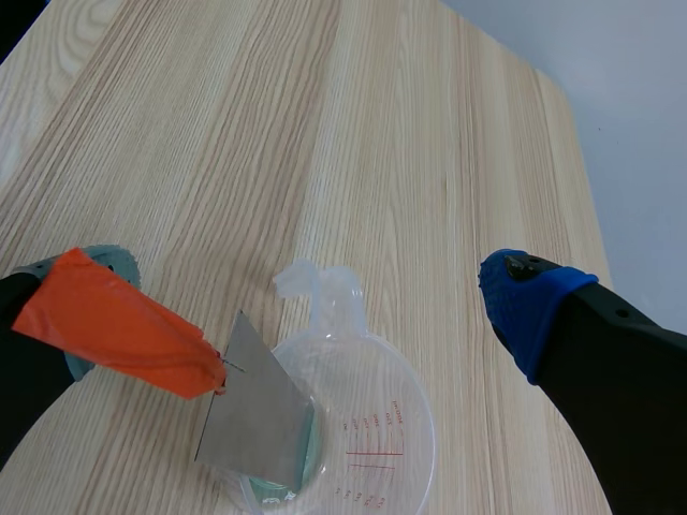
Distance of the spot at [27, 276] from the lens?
7.8 centimeters
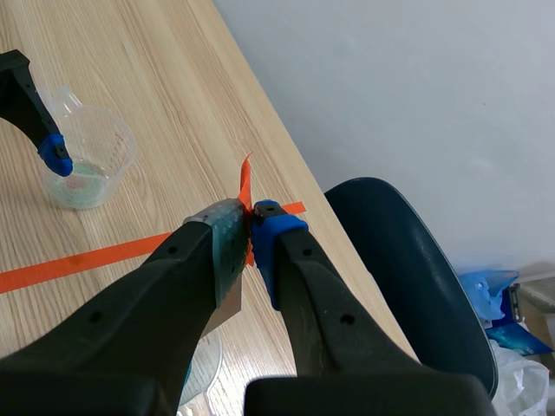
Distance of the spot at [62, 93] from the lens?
35.2 centimeters
